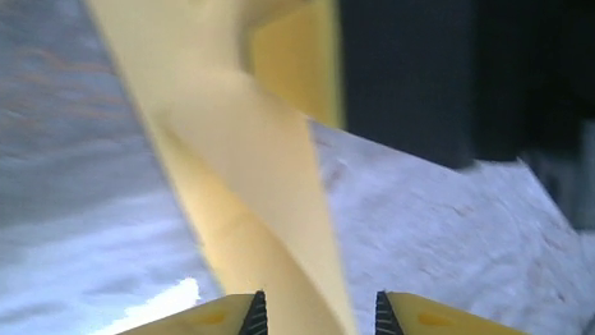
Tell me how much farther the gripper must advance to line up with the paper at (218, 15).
0.077 m
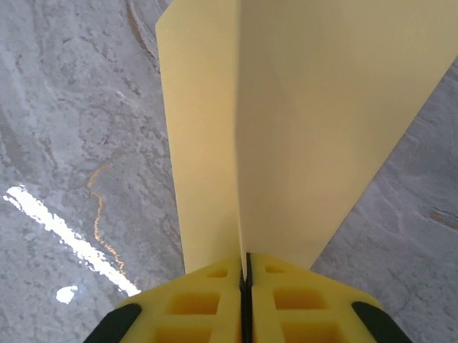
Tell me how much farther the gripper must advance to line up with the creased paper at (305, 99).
0.039 m
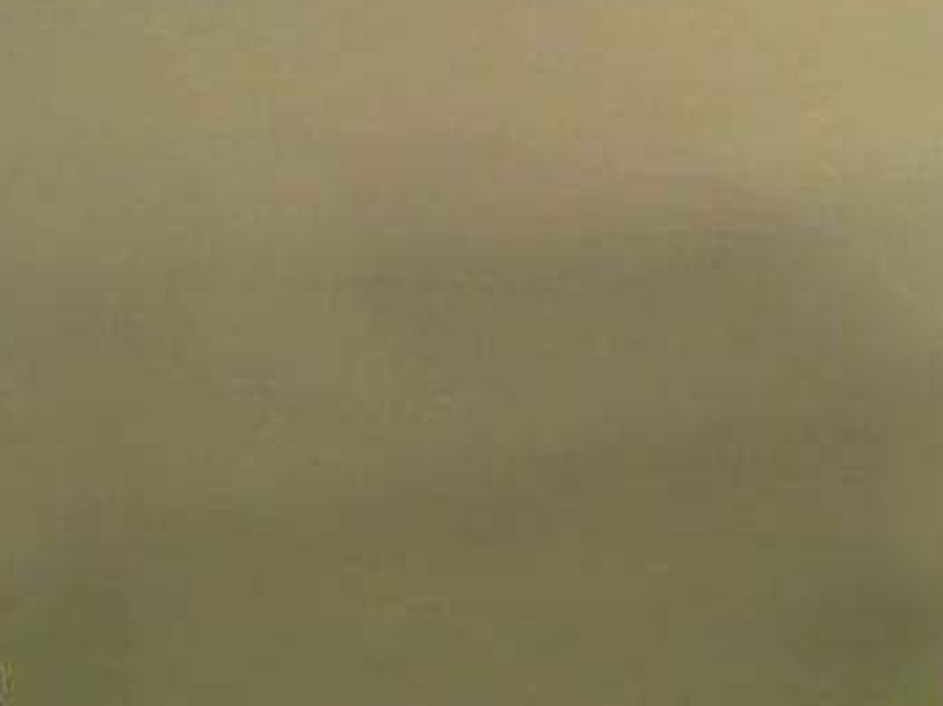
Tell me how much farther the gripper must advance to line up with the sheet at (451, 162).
0.022 m
